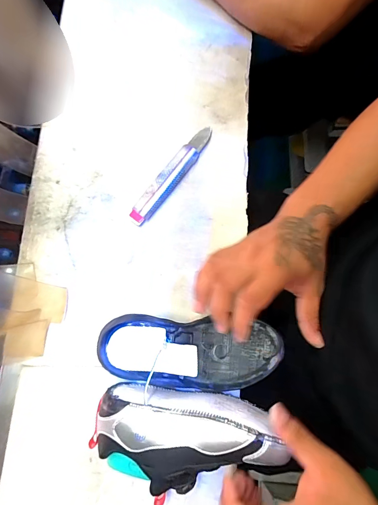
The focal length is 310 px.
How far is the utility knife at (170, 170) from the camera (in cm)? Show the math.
Edges: (210, 127), (134, 222)
Real span across the line of sight ≈ 16.2 cm
Apparent span = √((210 - 134)² + (222 - 127)²) = 122 px
Distance from the camera = focal length × real span / apparent span = 310 × 16.2 / 122 = 41.2 cm
